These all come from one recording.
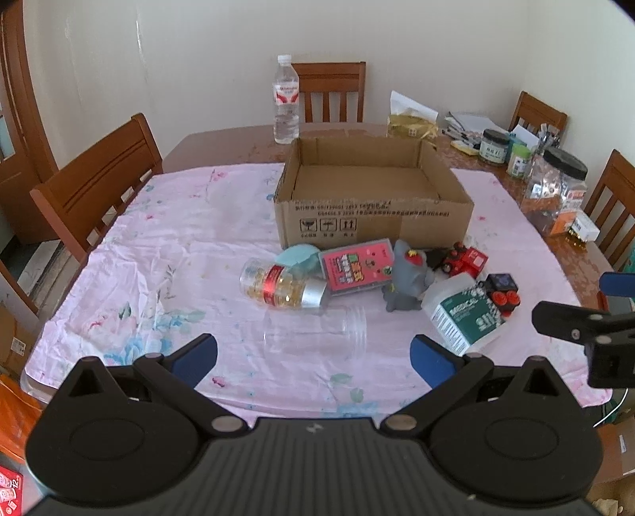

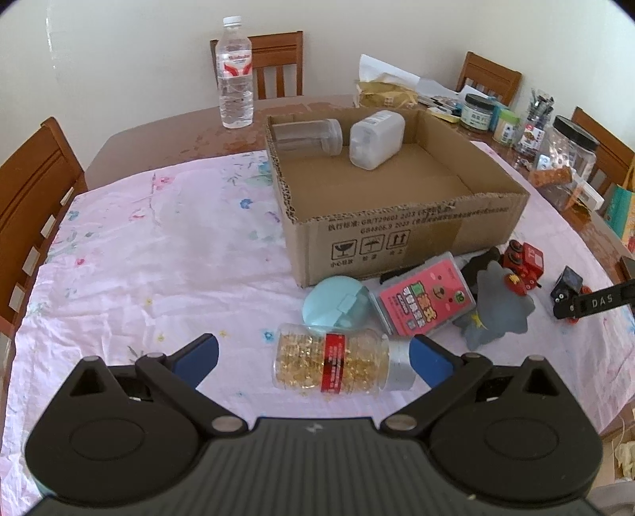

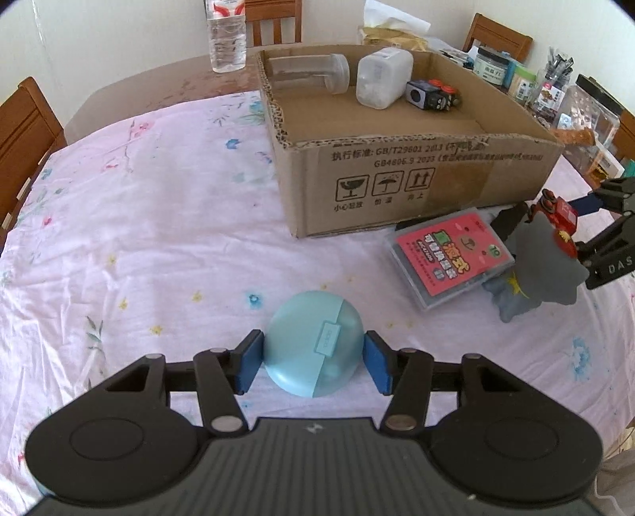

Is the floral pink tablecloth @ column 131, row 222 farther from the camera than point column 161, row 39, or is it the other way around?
point column 161, row 39

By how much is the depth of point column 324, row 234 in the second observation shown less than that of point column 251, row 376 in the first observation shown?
5.1 centimetres

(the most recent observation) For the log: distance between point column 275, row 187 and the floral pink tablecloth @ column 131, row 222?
12.3 centimetres

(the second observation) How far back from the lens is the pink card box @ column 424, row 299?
22.5 centimetres

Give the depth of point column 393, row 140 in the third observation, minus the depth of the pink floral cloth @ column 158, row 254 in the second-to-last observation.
-13.0 centimetres

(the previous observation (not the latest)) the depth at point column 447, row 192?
33.4 centimetres

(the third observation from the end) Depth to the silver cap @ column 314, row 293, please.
28.7 centimetres

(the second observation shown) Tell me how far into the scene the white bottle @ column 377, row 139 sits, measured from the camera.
33.0 centimetres

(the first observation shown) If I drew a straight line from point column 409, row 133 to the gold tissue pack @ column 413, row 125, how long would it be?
2.4 centimetres

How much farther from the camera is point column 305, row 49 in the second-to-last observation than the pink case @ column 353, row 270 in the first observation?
70.8 centimetres

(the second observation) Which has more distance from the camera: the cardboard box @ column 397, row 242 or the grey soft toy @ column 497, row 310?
the cardboard box

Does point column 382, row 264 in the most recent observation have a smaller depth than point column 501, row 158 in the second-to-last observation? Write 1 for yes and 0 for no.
1

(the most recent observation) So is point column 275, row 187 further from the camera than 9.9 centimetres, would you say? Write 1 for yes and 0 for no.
1

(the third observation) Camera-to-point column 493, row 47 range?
90.7 centimetres

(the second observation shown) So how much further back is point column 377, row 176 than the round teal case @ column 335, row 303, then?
13.4 centimetres

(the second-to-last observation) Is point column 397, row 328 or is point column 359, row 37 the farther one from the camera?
point column 359, row 37

